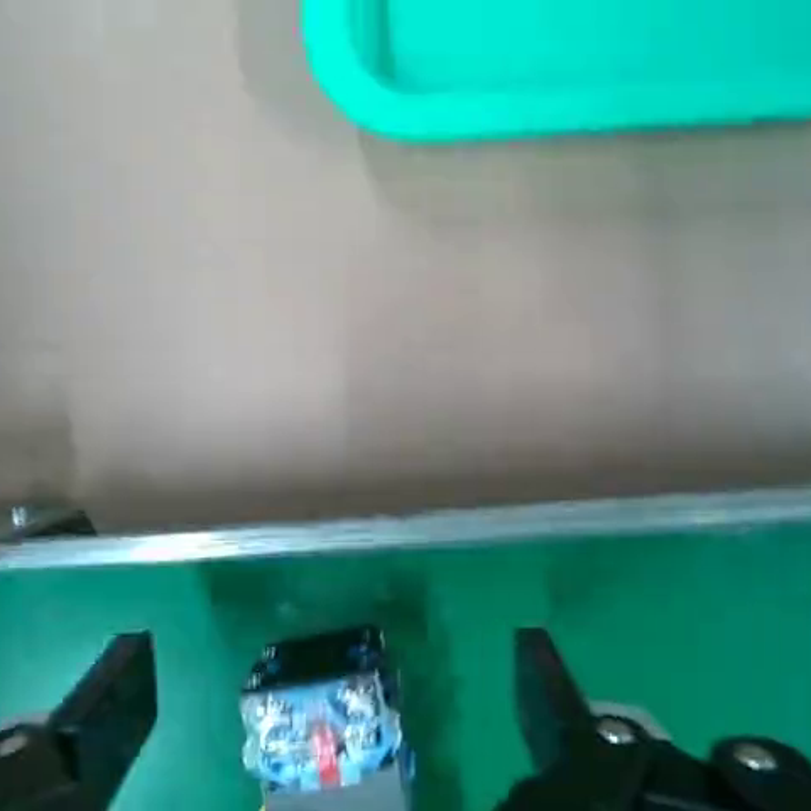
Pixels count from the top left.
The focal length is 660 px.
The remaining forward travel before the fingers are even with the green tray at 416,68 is 9.9 centimetres.
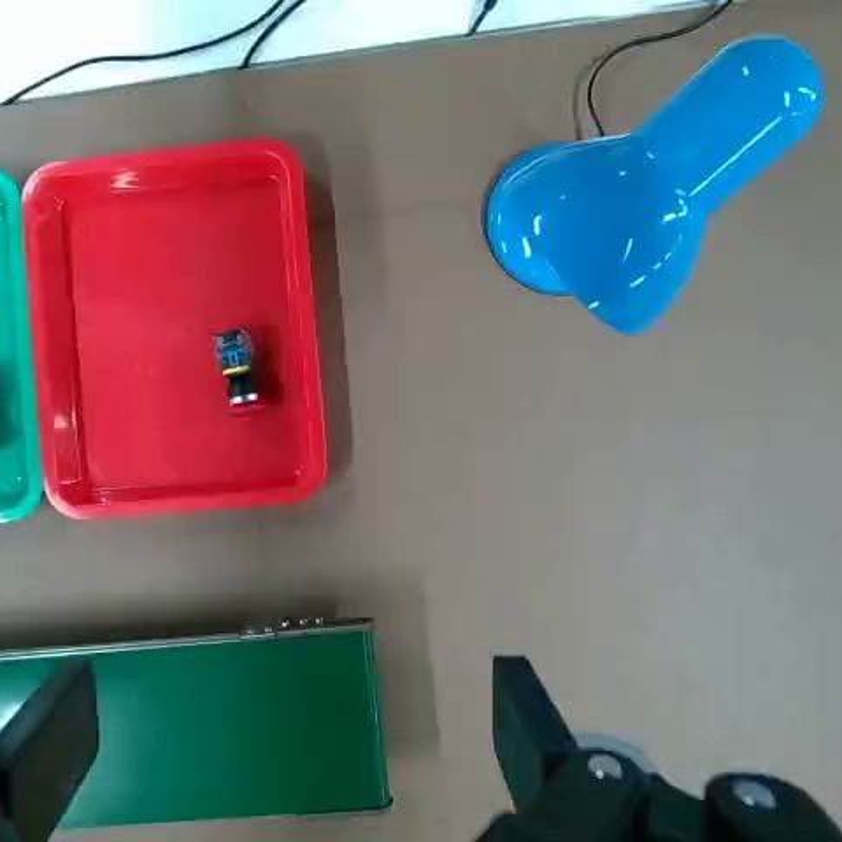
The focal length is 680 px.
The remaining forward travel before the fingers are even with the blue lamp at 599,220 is 19.0 centimetres.
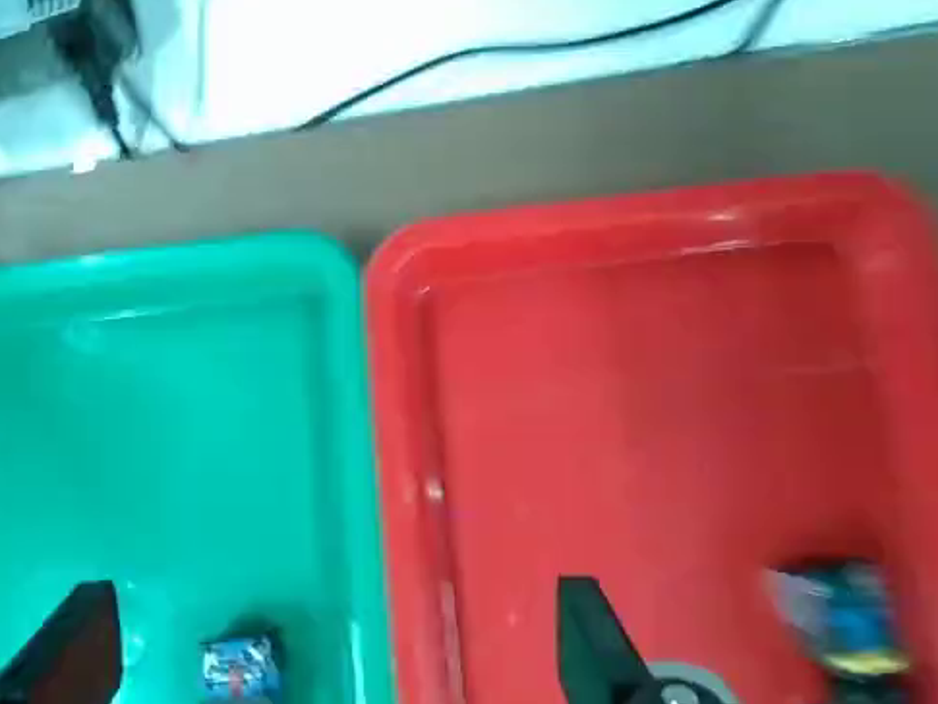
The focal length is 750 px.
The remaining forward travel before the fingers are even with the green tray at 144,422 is 23.1 centimetres.
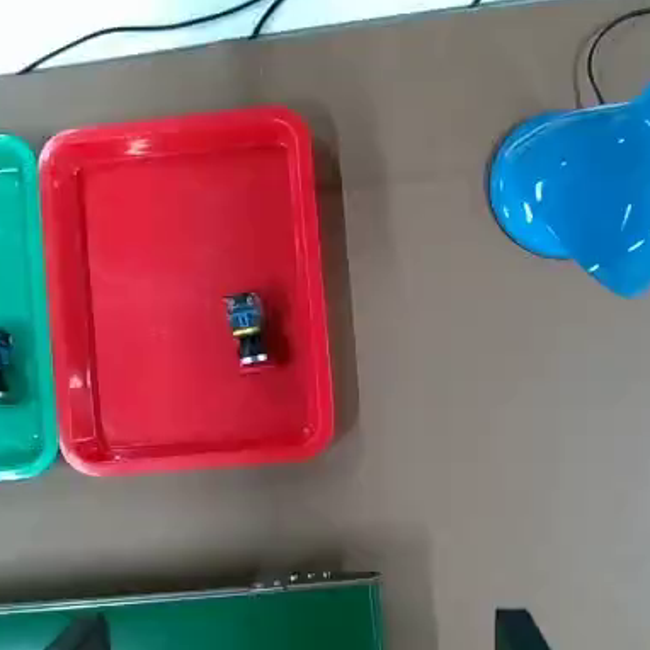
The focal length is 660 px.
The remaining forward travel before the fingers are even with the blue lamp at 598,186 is 19.0 centimetres.
